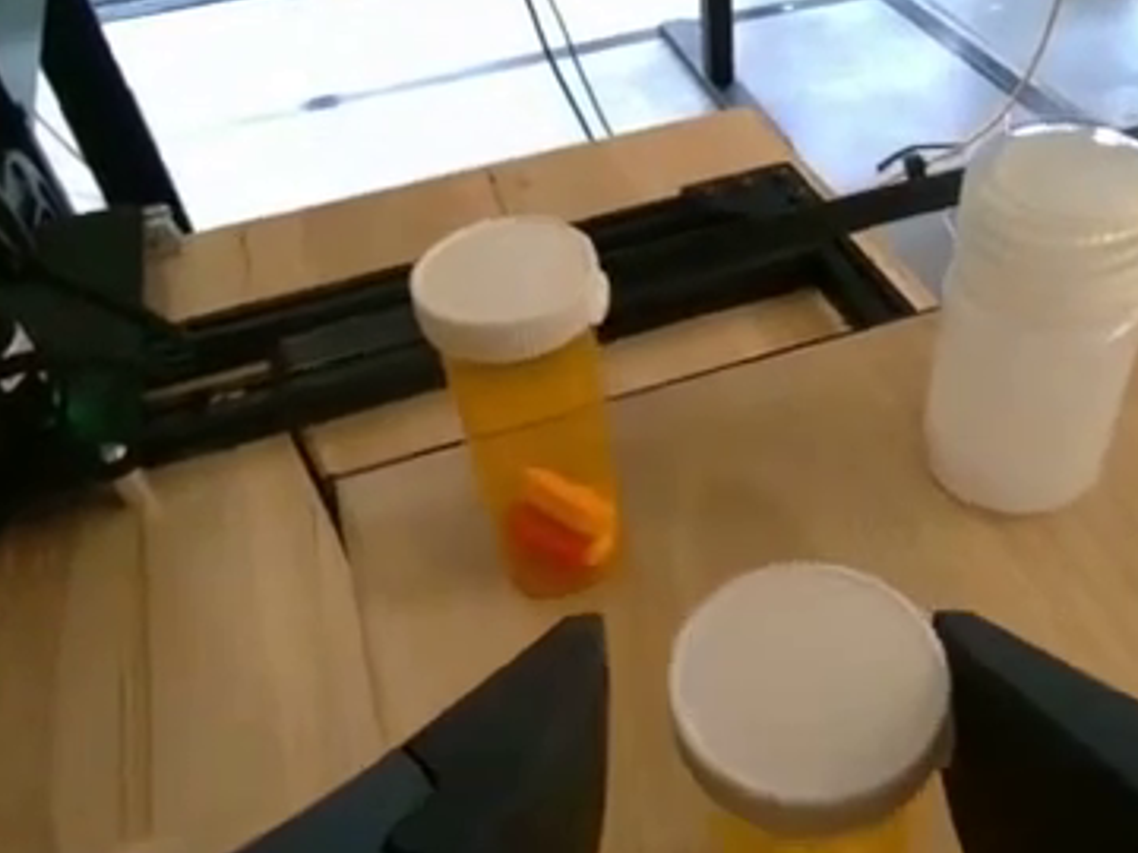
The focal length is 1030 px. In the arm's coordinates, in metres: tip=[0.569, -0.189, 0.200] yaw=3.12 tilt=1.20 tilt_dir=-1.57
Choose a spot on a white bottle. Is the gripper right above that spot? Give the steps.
White bottle: at (1041, 311)
Spot straight below the gripper: (786, 650)
Gap right in the picture ~ 0.045 m
Gap up in the picture ~ 0.068 m
Picture right, in the arm's axes = (cos(yaw), sin(yaw)) = (cos(3.12), sin(3.12)) = (-1.000, 0.022)
Picture up, in the arm's axes = (-sin(yaw), cos(yaw)) = (-0.022, -1.000)
Move = gap right * picture right + gap up * picture up = 0.045 * (-1.000, 0.022) + 0.068 * (-0.022, -1.000) = (-0.046, -0.067) m
New position = tip + move = (0.569, -0.189) + (-0.046, -0.067) = (0.523, -0.256) m
Length of the move = sqrt((-0.046)**2 + (-0.067)**2) = 0.081 m
Lined up (within 0.02 m)? 0.081 >= 0.02, so no
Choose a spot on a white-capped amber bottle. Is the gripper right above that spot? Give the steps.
White-capped amber bottle: at (810, 778)
Spot straight below the gripper: (786, 650)
Gap right in the picture ~ 0.000 m
Gap up in the picture ~ -0.021 m
Picture right, in the arm's axes = (cos(yaw), sin(yaw)) = (cos(3.12), sin(3.12)) = (-1.000, 0.022)
Picture up, in the arm's axes = (-sin(yaw), cos(yaw)) = (-0.022, -1.000)
Move = gap right * picture right + gap up * picture up = 0.000 * (-1.000, 0.022) + (-0.021) * (-0.022, -1.000) = (0.000, 0.021) m
New position = tip + move = (0.569, -0.189) + (0.000, 0.021) = (0.569, -0.168) m
Length of the move = sqrt(0.000**2 + 0.021**2) = 0.021 m
Lined up (within 0.02 m)? 0.021 >= 0.02, so no
